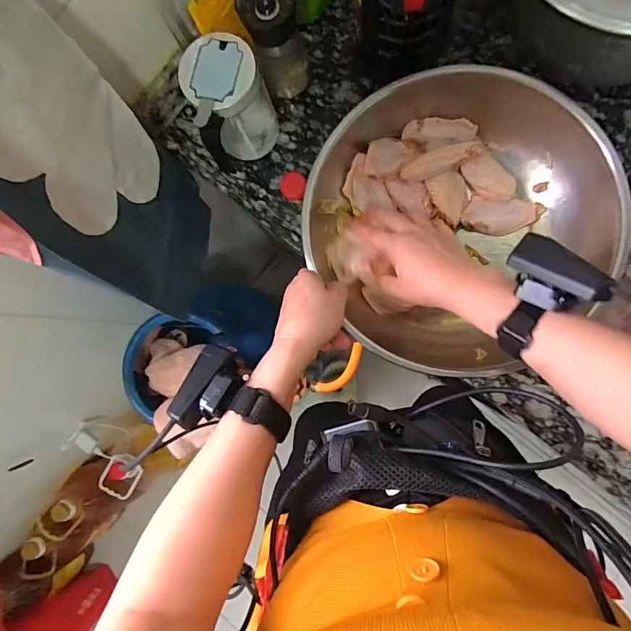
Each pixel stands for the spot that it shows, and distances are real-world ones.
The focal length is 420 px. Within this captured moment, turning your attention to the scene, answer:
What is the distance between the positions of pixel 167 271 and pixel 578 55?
556 millimetres

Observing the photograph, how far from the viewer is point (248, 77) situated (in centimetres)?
41.2

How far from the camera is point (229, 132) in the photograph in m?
0.503

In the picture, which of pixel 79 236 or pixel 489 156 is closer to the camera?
pixel 79 236

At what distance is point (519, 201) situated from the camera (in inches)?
18.65

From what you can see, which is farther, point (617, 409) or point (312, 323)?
point (312, 323)

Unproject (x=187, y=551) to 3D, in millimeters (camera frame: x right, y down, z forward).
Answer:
(-84, 154, 275)

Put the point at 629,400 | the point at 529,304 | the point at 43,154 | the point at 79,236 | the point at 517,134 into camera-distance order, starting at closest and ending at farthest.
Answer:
1. the point at 629,400
2. the point at 529,304
3. the point at 43,154
4. the point at 79,236
5. the point at 517,134

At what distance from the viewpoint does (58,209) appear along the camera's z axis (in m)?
0.385

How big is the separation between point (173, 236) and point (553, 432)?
0.520 metres

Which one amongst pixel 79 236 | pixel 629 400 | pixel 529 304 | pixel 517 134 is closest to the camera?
pixel 629 400

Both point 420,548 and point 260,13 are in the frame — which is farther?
point 260,13

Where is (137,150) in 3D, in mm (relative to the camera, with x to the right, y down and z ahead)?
(-199, -184, 470)

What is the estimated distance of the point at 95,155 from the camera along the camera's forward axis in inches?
16.21

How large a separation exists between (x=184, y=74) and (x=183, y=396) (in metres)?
0.314

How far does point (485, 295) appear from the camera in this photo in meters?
0.356

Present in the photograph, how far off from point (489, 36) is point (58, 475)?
1.244 metres

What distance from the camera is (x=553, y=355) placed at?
309mm

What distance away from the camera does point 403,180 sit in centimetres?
49.2

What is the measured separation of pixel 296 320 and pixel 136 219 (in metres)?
0.254

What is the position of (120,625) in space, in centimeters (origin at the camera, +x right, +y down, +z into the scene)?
(-11.3, 17.9, 24.2)

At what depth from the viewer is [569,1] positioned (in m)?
0.391

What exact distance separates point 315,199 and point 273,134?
136mm
